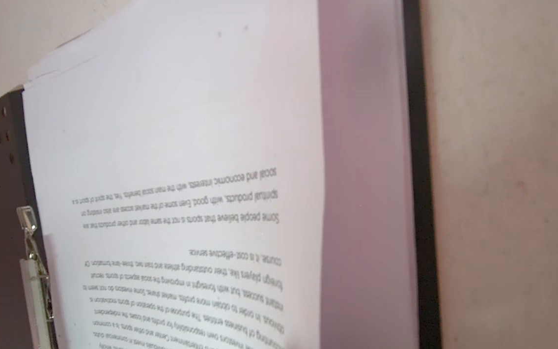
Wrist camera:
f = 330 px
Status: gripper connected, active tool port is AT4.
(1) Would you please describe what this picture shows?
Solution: A sheet of printed paper, appearing upside down, rests on a dark-edged board or folder with a metal fastener at the left, set against a pale beige surface.
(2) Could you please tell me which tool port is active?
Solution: The active tool port is AT4.
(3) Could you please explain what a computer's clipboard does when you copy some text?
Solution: It temporarily stores the copied text so that it can be pasted elsewhere.
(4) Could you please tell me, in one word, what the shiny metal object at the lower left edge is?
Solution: Clip
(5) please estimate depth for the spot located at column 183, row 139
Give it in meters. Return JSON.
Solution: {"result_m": 0.130}
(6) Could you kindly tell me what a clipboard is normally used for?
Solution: Holding papers for writing
